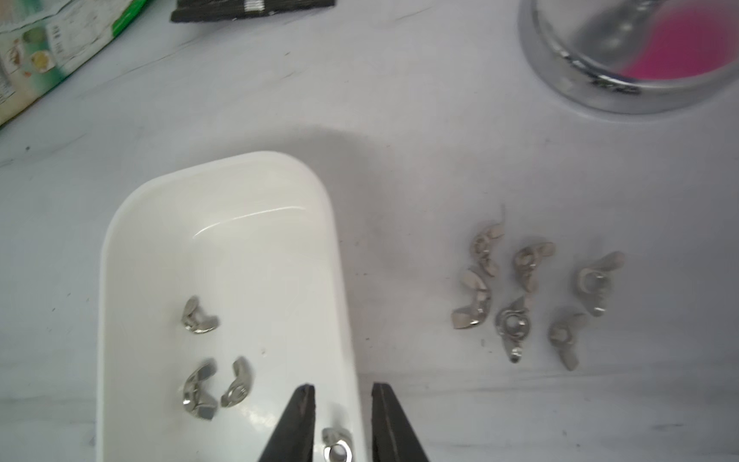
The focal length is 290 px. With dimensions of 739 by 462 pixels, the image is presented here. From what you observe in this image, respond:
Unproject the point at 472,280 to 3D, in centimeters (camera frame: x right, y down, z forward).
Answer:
(7.1, 3.2, 20.8)

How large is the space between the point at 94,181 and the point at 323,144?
238mm

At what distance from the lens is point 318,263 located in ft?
0.738

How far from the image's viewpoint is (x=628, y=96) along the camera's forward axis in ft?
0.702

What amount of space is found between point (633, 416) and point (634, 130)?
17.5 cm

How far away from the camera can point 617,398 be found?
18.9 centimetres

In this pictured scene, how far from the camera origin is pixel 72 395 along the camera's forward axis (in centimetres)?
22.9

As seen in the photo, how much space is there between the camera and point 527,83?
0.234 metres

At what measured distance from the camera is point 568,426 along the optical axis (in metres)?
0.189

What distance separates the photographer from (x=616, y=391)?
189mm

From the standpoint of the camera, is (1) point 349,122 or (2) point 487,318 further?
(1) point 349,122

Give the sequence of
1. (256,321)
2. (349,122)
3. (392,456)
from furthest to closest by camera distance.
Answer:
1. (349,122)
2. (256,321)
3. (392,456)

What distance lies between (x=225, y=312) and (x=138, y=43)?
290mm

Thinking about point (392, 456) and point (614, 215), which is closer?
point (392, 456)

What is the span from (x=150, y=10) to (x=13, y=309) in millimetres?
320

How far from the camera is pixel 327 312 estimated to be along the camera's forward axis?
8.55 inches

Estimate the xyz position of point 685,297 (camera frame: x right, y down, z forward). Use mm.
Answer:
(195, 39, 195)

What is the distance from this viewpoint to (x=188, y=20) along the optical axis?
274mm

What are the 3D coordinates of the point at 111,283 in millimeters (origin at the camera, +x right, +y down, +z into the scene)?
(-179, 34, 184)

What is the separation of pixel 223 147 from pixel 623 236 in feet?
1.035

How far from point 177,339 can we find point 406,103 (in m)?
0.264

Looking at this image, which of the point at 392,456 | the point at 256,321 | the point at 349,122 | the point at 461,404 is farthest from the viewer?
the point at 349,122

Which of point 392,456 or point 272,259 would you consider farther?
point 272,259
